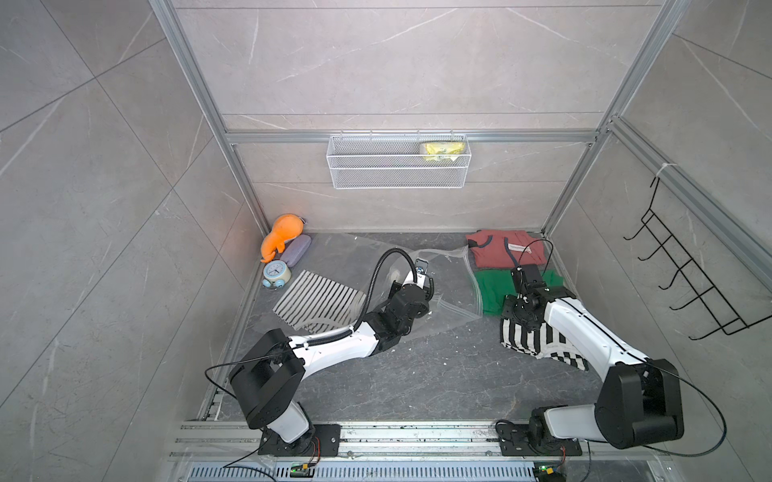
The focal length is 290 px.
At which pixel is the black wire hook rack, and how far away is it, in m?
(702, 288), 0.659 m
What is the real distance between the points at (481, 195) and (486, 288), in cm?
36.7
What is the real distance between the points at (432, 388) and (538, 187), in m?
0.83
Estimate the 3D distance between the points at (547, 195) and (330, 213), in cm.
86.1
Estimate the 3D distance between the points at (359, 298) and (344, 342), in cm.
47.5
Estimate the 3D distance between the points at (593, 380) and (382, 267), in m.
0.73
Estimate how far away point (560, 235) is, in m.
1.22
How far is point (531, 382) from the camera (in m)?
0.84
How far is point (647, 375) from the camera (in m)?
0.46
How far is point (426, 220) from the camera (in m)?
1.23
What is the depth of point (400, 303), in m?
0.61
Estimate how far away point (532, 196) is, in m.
1.14
